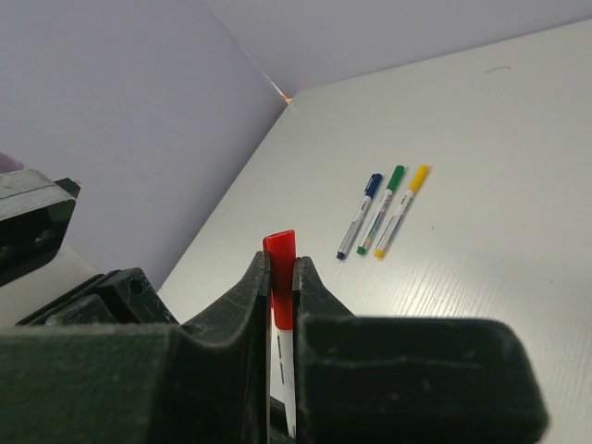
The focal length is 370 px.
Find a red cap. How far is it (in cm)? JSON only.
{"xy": [280, 244], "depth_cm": 14.4}
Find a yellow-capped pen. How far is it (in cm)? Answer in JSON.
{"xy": [422, 171], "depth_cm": 47.7}
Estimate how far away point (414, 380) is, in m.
0.03
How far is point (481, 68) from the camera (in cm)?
53.1
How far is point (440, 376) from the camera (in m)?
0.03
